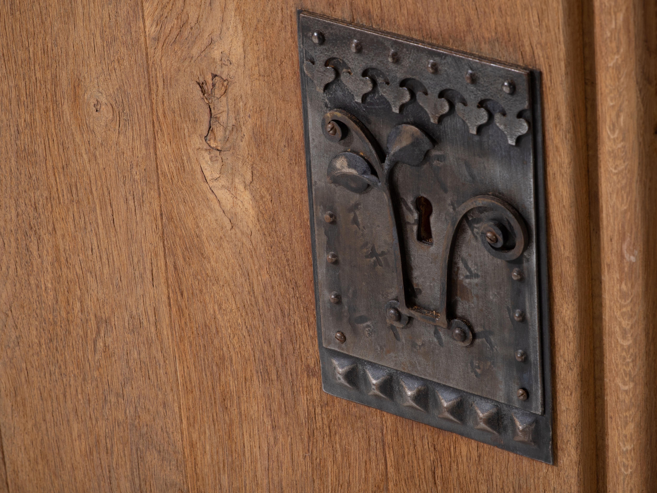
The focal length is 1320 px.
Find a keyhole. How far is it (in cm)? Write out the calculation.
Position in the image: (423, 220)
Opposite edges: (423, 196), (425, 243)
Span in the image = sqrt((425 - 423)**2 + (243 - 196)**2) = 47 px
Physical span ~ 2.6 cm
Depth = focal length * physical span / span in the image = 1320 * 2.6 / 47 = 73.0 cm
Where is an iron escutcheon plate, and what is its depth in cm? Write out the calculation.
Position in the image: (429, 233)
Opposite edges: (380, 34), (477, 438)
Span in the image = sqrt((477 - 380)**2 + (438 - 34)**2) = 415 px
Physical span ~ 23.1 cm
Depth = focal length * physical span / span in the image = 1320 * 23.1 / 415 = 73.5 cm
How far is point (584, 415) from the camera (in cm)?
71.8
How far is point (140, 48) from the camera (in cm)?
83.7
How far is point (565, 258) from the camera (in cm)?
69.1
